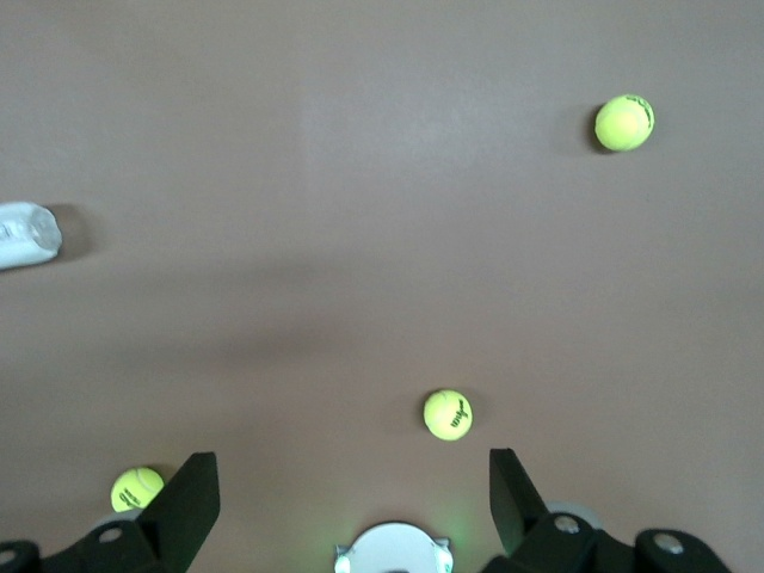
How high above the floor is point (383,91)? 0 millimetres
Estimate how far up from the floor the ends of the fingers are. 485 millimetres
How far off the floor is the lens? 631 millimetres
